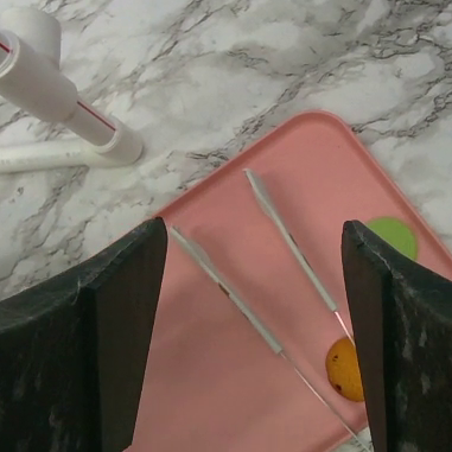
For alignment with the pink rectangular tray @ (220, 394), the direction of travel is left.
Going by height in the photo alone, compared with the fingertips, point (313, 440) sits lower.
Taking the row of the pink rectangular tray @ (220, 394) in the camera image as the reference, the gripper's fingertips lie above it.
